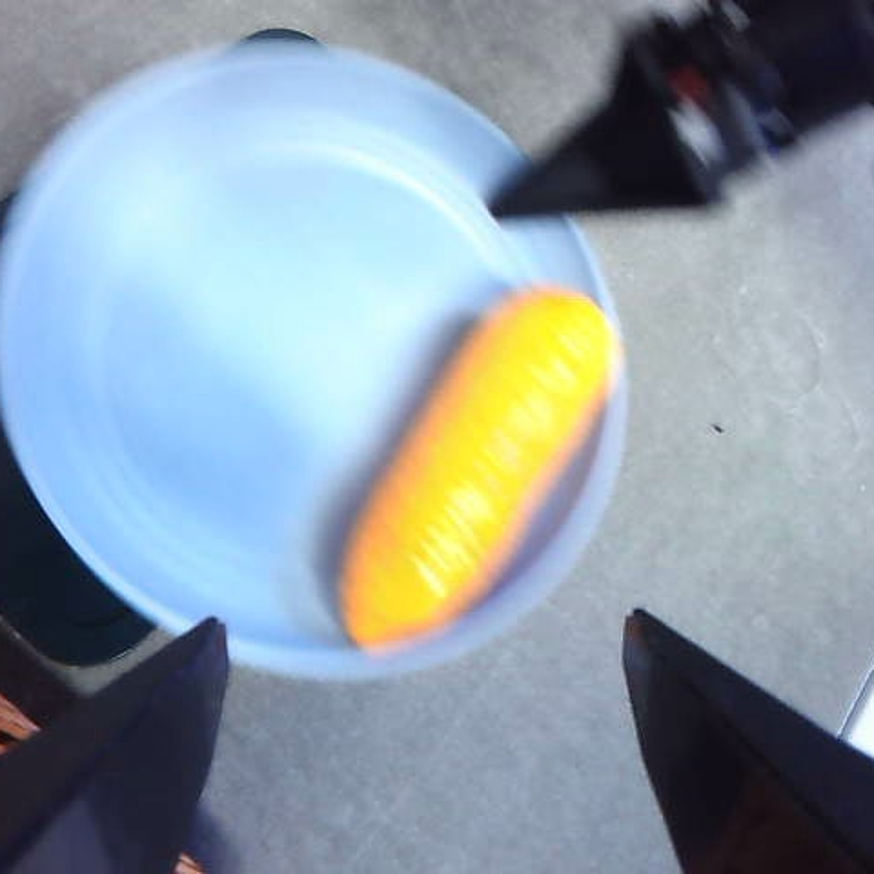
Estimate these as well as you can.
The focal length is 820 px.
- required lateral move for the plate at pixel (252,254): Left.
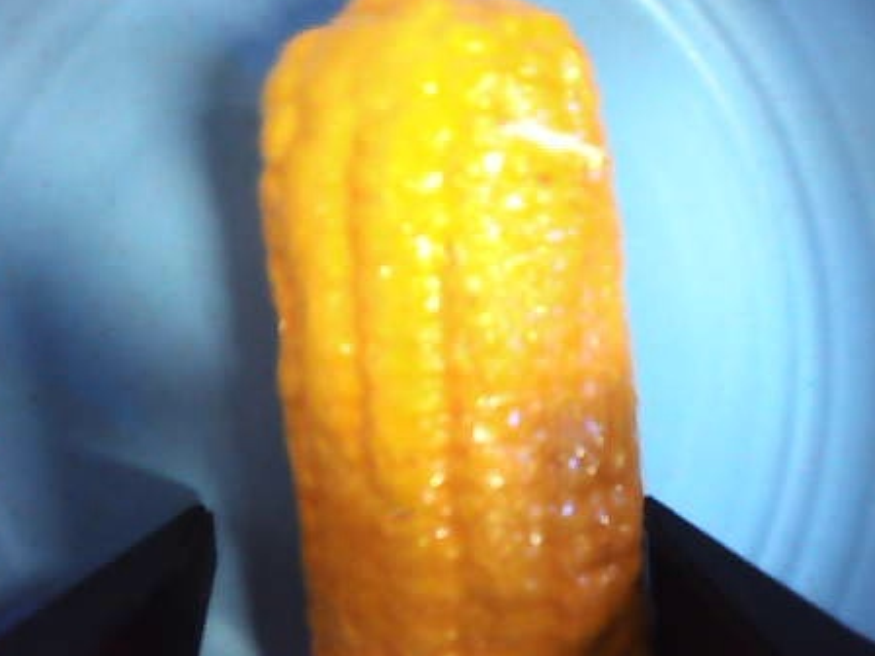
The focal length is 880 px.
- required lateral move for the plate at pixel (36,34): Left.
